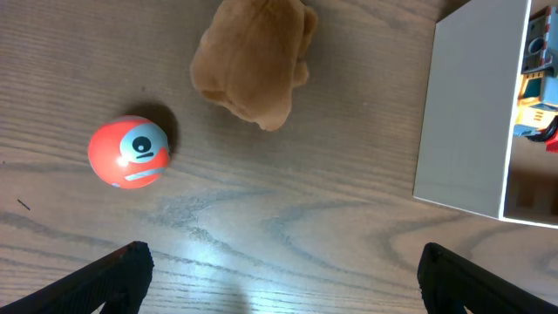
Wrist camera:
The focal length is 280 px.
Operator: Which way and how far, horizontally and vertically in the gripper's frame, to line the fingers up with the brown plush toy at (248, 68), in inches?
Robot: 0.9 left, 1.6 up
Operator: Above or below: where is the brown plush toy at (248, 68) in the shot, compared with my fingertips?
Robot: above
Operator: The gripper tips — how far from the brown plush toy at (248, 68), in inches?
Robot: 5.7
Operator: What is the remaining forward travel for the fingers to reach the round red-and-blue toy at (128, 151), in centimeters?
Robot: 11.7
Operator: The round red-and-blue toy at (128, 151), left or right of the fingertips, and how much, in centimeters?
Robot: 11.2 left
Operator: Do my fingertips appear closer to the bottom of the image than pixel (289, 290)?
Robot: no
